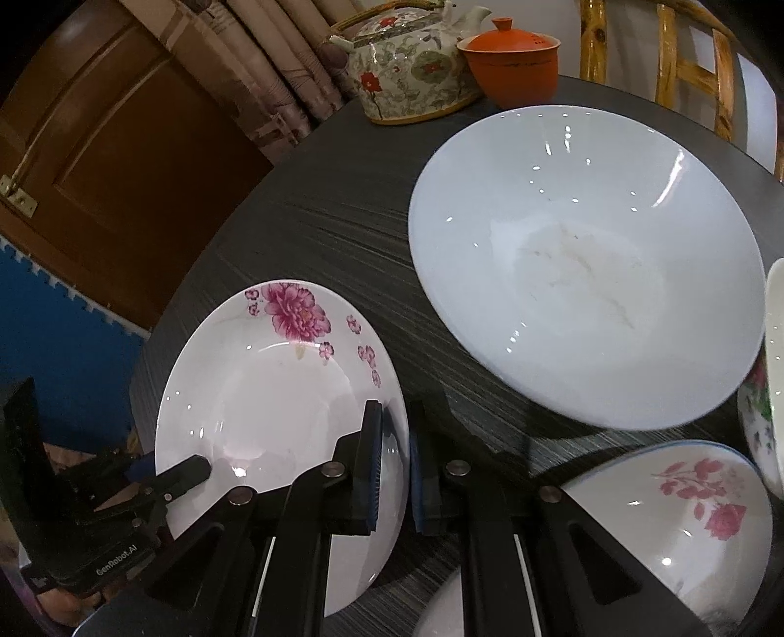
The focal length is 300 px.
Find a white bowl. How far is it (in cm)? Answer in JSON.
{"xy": [581, 253], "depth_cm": 12.0}
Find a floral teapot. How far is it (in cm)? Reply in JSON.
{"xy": [417, 83], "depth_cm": 19.6}
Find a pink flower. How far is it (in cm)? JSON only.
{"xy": [298, 319], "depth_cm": 16.0}
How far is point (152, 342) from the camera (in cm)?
26.0
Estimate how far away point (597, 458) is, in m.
0.097
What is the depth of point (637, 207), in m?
0.101
